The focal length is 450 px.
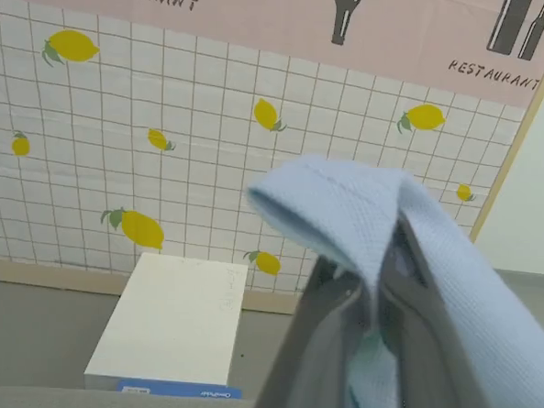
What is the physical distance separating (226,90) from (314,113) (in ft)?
0.505

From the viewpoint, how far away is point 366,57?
72.4 cm

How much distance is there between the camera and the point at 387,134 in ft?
2.624

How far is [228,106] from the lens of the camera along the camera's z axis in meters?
0.796

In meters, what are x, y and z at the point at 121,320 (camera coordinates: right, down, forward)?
(-0.265, 0.207, 0.865)

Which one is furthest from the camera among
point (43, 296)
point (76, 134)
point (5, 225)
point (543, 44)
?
point (43, 296)

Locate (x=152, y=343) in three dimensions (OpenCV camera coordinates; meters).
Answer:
(-0.203, 0.241, 0.831)

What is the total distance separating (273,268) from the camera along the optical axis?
100.8 cm

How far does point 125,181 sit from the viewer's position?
0.902 metres

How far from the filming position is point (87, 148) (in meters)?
0.866

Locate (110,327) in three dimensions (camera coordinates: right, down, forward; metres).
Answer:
(-0.278, 0.216, 0.848)

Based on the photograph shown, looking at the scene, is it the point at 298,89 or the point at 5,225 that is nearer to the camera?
the point at 298,89

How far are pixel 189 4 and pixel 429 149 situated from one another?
1.574 feet

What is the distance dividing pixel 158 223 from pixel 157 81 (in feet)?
0.989

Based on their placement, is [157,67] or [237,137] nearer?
[157,67]

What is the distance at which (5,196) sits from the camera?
94.1 centimetres

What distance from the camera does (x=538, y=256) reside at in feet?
3.840

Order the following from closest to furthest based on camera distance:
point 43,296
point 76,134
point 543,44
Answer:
point 543,44 → point 76,134 → point 43,296

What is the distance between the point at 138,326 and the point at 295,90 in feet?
1.657

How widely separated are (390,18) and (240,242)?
21.03 inches

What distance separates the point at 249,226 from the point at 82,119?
356 mm

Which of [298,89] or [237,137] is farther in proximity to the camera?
[237,137]

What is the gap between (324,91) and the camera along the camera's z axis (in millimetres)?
765
